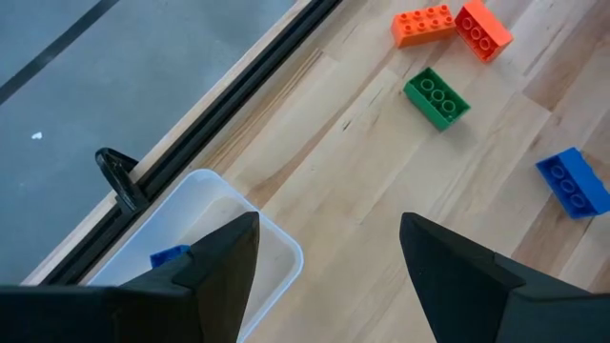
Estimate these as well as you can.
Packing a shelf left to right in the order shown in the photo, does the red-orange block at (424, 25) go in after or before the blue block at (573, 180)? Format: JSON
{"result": "before"}
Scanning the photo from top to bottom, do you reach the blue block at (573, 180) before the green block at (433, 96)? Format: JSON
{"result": "no"}
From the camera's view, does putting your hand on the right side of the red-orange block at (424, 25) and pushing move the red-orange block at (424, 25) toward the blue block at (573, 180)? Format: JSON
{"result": "no"}
